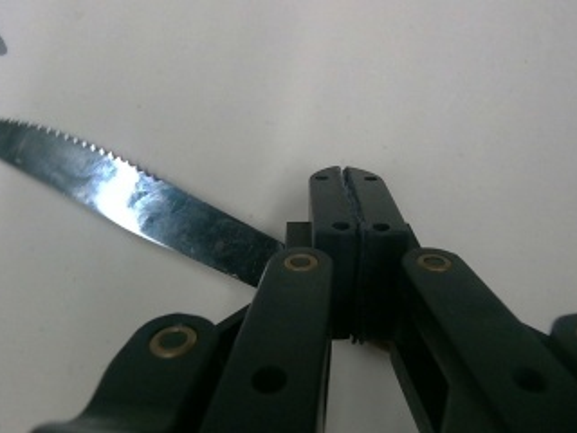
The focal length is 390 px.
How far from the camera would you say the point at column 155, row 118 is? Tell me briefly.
Roughly 11.0 centimetres from the viewpoint.
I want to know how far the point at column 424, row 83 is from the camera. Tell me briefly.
It's about 11.5 centimetres away.
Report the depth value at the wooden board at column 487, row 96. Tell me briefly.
I can't spot any wooden board.
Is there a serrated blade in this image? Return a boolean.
True
